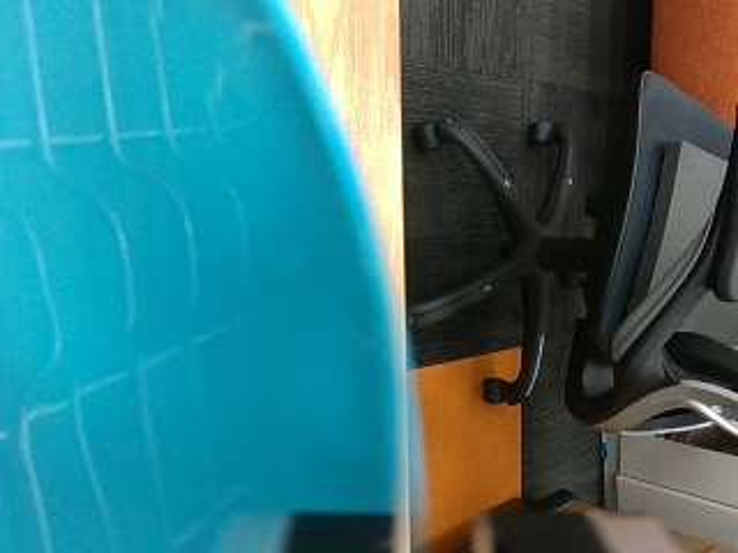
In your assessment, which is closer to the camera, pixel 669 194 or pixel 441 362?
pixel 669 194

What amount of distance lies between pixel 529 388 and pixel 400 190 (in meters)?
1.155

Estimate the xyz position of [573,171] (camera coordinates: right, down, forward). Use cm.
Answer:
(39.5, -21.3, 145.6)

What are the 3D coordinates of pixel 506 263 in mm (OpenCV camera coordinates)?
(242, -22, 1359)

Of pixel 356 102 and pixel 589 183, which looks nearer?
pixel 356 102

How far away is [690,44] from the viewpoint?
1.507 meters

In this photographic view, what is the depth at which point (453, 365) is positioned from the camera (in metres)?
1.443

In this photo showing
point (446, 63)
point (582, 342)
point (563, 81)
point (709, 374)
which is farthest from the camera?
point (563, 81)

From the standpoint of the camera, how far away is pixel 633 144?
104.2 cm

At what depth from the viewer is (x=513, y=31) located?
150.0 cm

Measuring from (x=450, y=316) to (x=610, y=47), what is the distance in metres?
0.828

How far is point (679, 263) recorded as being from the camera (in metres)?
0.911

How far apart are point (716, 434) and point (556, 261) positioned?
2.439ft

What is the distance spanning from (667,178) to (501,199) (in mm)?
325

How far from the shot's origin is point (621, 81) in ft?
5.851

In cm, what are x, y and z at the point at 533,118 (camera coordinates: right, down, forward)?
(33.8, -34.7, 156.5)

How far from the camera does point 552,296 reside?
1638mm

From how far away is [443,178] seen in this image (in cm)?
138.1

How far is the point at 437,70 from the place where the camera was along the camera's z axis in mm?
1359

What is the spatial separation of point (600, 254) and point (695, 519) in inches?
36.99

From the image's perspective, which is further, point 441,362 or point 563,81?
point 563,81

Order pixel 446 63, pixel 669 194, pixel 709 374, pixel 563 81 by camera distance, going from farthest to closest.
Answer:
pixel 563 81 > pixel 446 63 > pixel 669 194 > pixel 709 374
